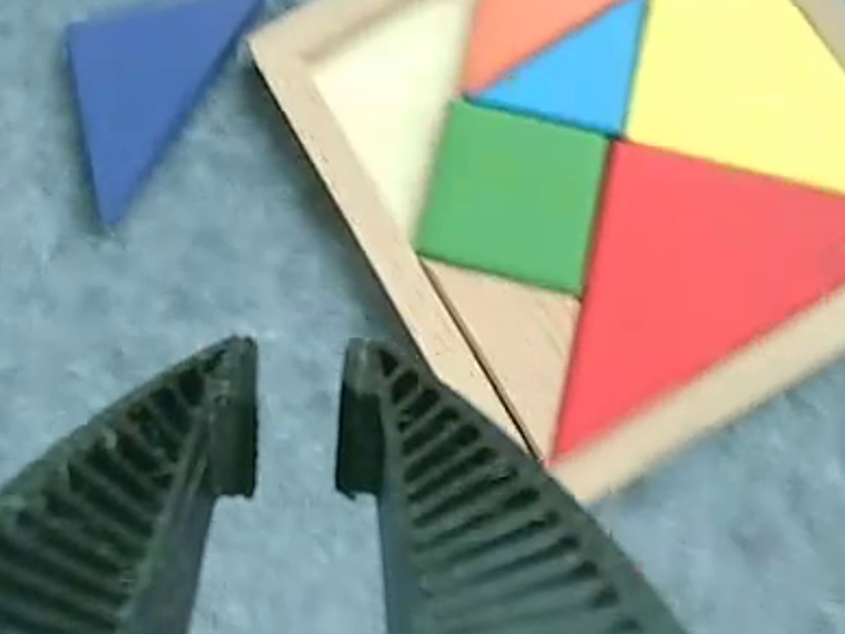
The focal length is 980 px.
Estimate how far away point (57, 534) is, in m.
0.089
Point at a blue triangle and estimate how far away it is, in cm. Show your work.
Pixel: (149, 59)
Edge pixels: (66, 30), (190, 111)
Span in pixels = sqrt((190 - 66)**2 + (111 - 30)**2) = 148 px
Actual span ~ 3.5 cm
Depth = focal length * actual span / span in pixels = 980 * 3.5 / 148 = 23.2 cm
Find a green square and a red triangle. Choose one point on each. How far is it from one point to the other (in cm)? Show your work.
Green square: pixel (517, 179), depth ~ 21.4 cm
Red triangle: pixel (711, 251), depth ~ 20.8 cm
Difference across the image ~ 4.3 cm
Depth difference = 21.4 - 20.8 = 0.6 cm
Total distance = sqrt(difference across the image**2 + depth difference**2) = sqrt(4.3**2 + 0.6**2) = 4.3 cm
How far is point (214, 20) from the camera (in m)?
0.229
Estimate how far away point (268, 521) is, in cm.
21.3
